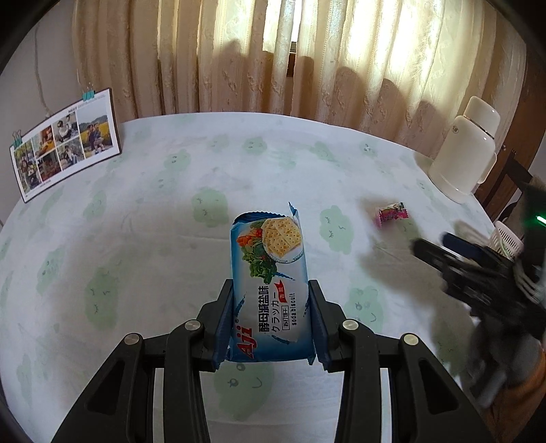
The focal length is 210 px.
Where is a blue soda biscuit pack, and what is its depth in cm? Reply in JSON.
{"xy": [272, 316], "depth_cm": 9.4}
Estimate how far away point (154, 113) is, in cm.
71.9
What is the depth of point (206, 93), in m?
0.654
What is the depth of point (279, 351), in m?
0.088
